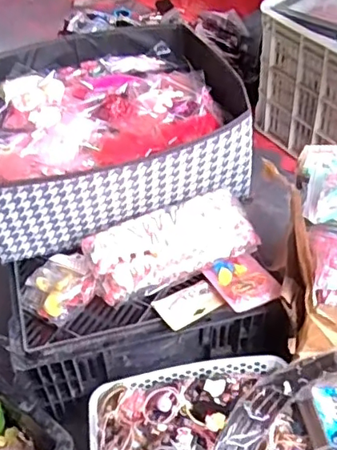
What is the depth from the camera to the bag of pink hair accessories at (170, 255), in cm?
78.8
